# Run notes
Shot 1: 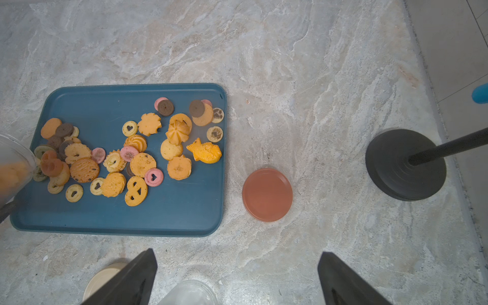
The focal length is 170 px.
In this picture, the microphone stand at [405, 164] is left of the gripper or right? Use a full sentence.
Aligning the TCP with the microphone stand at [405, 164] requires a shift to the right.
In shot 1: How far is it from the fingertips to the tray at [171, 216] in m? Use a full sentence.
Measured at the fingertips, my distance to the tray at [171, 216] is 0.234 metres.
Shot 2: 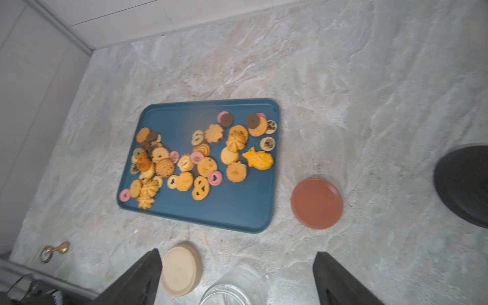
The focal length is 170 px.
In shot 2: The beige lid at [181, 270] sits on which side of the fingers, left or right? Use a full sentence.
With respect to the fingers, the beige lid at [181, 270] is located on the left.
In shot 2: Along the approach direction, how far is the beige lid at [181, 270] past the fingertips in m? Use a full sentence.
In the gripper's forward direction, the gap from the tips to the beige lid at [181, 270] measures 0.152 metres.
